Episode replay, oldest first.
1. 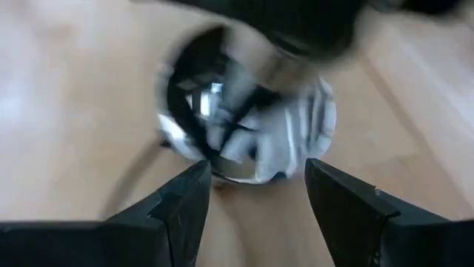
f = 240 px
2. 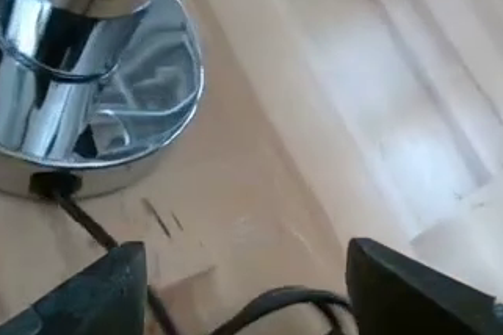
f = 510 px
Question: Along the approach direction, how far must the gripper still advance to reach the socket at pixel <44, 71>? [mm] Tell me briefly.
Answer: About 48 mm.

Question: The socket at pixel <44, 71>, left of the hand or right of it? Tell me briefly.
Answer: Pretty sure it's left.

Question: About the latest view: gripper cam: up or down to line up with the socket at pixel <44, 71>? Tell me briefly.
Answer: Nudge it up.

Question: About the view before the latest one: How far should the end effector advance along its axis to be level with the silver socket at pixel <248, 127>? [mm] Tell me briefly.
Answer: Estimated 20 mm.

